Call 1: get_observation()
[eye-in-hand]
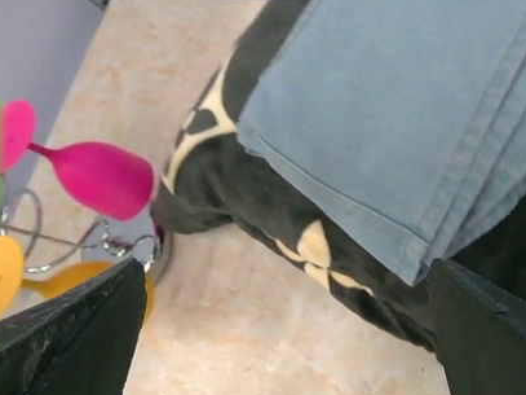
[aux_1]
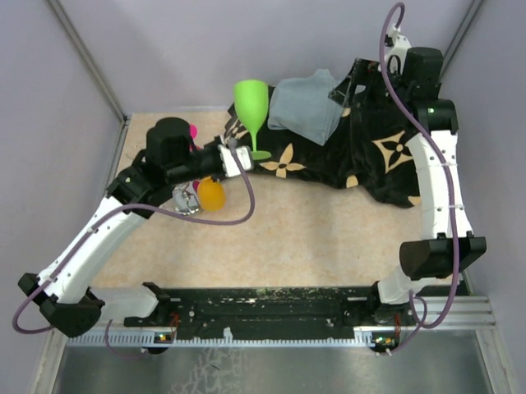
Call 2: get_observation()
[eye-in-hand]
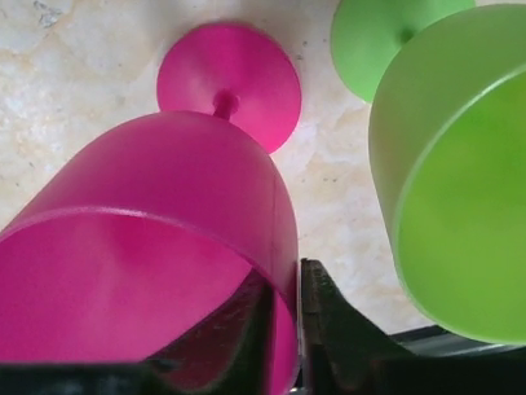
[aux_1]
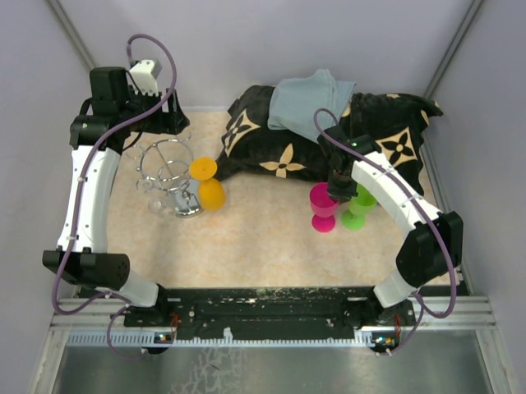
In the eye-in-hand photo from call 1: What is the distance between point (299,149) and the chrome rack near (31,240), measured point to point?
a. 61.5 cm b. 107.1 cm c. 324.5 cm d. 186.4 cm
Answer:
a
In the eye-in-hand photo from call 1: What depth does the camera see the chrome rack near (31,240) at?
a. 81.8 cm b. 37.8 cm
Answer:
a
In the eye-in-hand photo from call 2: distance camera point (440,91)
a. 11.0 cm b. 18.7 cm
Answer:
a
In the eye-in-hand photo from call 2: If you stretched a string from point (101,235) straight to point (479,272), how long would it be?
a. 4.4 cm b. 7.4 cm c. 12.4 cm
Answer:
c
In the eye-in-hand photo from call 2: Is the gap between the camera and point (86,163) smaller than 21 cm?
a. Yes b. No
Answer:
a
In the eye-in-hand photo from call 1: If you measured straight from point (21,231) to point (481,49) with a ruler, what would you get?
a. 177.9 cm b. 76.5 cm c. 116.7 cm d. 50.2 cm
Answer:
b
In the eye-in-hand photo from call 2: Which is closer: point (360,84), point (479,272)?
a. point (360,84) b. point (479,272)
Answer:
b
